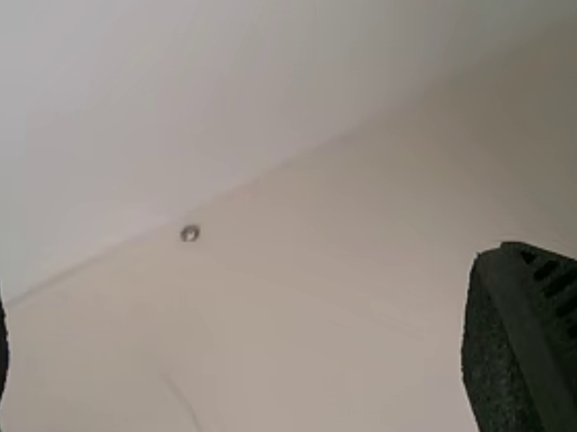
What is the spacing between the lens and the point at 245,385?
0.52m

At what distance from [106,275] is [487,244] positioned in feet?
0.89

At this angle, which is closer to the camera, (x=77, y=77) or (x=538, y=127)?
(x=77, y=77)

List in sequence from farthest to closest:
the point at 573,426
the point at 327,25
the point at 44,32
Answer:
1. the point at 327,25
2. the point at 44,32
3. the point at 573,426

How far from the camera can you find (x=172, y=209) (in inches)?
23.51

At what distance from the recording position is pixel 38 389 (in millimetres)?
552

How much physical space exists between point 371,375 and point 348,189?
14.5cm

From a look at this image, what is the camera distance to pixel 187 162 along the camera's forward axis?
57.0 centimetres

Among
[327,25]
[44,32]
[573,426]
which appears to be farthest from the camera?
[327,25]

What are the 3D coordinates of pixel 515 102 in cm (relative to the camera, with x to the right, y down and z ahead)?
(17.0, -8.5, 60.1)

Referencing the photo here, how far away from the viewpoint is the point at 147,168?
1.828ft

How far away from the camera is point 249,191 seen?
1.989ft

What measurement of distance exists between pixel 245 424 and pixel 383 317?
0.367ft

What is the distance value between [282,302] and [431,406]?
122mm

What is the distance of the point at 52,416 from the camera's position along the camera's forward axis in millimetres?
539

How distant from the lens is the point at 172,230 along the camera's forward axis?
23.68 inches

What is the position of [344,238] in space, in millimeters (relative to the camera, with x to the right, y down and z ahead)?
(39, 16, 568)

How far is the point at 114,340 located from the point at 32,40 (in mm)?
216

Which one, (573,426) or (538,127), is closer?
(573,426)

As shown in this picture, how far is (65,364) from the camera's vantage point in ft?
1.83

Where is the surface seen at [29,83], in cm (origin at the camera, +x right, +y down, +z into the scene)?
(-15.2, -7.8, 47.1)

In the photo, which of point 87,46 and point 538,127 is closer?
point 87,46

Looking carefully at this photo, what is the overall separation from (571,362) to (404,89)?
53.2cm
